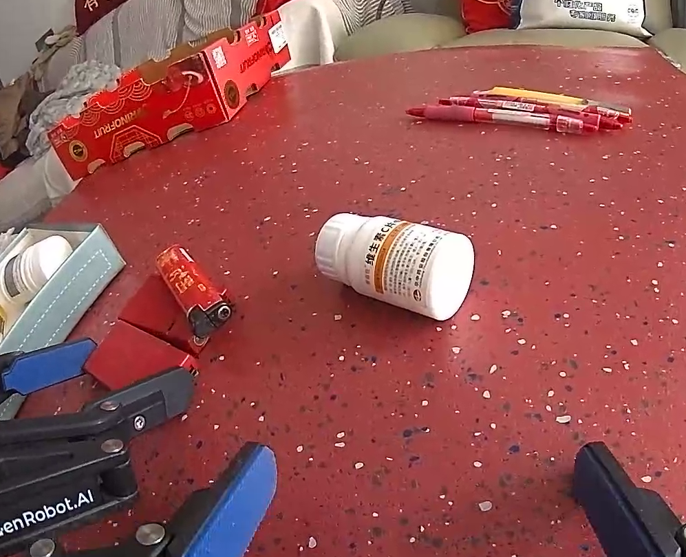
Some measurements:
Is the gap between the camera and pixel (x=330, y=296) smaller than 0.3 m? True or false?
True
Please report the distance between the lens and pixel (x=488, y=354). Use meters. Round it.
0.14
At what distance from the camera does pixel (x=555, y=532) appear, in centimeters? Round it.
9
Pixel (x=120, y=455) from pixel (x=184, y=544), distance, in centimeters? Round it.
4
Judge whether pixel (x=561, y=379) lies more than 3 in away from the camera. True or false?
True
